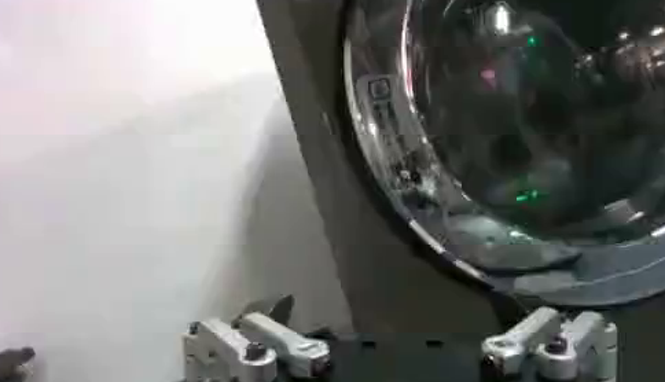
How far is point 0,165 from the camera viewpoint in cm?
151.7

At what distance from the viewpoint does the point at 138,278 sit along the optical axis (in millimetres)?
1431

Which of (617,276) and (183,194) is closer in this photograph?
(617,276)

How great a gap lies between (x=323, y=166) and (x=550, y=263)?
30.9 cm

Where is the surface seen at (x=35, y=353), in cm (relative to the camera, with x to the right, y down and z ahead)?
(-83.8, 46.2, 135.7)

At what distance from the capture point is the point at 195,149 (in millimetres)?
1496

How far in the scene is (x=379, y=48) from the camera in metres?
0.539

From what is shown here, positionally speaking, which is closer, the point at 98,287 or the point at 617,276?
the point at 617,276

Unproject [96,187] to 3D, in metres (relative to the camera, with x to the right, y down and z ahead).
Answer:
(-0.732, -0.011, 1.488)

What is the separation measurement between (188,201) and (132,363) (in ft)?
1.652

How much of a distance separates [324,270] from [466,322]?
0.928 metres

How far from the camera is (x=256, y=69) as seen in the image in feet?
5.034

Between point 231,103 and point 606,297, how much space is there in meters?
1.277

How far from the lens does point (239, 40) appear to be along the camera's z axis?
1554mm

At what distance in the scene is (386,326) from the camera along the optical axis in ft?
1.763

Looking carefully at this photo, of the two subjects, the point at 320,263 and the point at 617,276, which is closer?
the point at 617,276

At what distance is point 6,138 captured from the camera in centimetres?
153.3

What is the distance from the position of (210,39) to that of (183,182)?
0.489 m

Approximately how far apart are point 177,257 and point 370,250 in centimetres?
102.9

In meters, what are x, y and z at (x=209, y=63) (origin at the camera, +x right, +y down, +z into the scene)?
(-0.402, -0.420, 1.544)

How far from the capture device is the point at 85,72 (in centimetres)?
155.9
